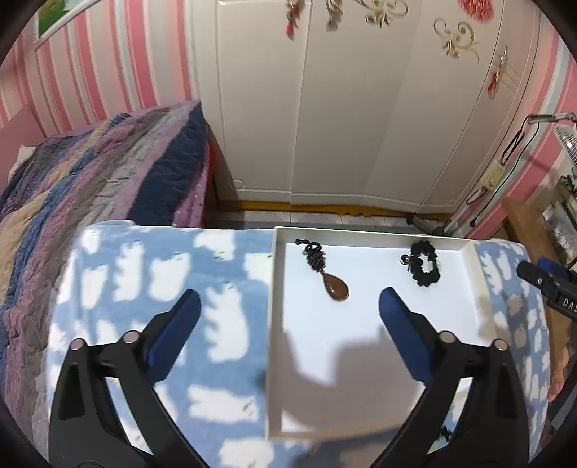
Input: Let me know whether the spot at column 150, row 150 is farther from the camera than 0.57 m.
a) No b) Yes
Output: b)
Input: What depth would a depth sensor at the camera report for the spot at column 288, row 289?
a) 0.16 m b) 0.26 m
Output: b)
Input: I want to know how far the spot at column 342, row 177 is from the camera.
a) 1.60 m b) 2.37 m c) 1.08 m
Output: c)
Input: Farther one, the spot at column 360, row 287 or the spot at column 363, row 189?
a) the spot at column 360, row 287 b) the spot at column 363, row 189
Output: b)
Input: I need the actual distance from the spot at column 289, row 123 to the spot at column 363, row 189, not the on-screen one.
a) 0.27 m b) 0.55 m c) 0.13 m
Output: b)
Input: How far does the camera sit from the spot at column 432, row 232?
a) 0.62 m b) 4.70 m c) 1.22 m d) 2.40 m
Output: c)
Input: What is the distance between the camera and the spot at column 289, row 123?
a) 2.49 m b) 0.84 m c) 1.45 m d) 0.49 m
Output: b)
